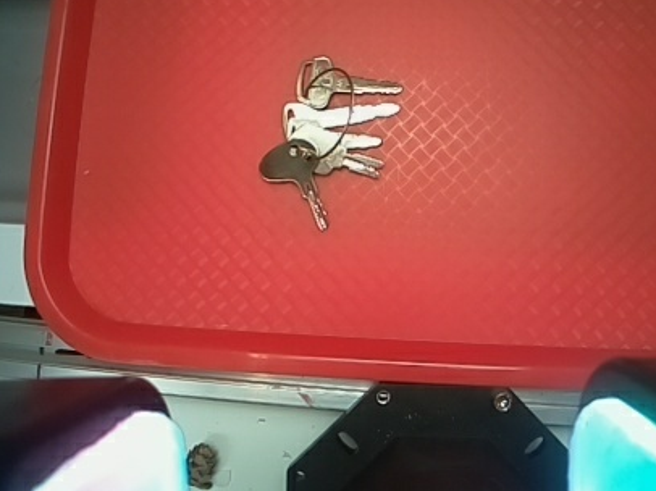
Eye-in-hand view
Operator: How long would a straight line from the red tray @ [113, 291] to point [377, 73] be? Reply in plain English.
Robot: Looks like 186 mm.
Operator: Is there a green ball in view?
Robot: no
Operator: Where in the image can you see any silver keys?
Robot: [323, 139]
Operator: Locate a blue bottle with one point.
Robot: I can't spot any blue bottle.
